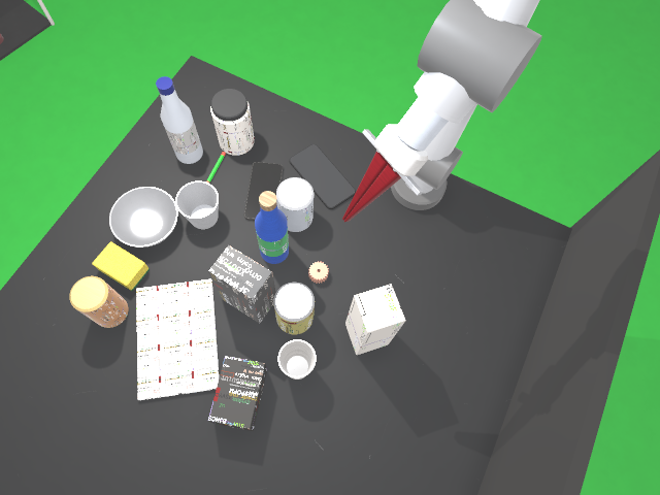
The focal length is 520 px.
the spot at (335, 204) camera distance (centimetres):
112.3
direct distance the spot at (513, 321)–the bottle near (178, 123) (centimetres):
77.9
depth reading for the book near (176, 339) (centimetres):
99.3
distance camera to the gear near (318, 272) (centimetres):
104.5
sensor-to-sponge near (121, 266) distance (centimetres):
101.3
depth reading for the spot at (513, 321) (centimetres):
105.1
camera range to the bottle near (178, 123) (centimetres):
102.2
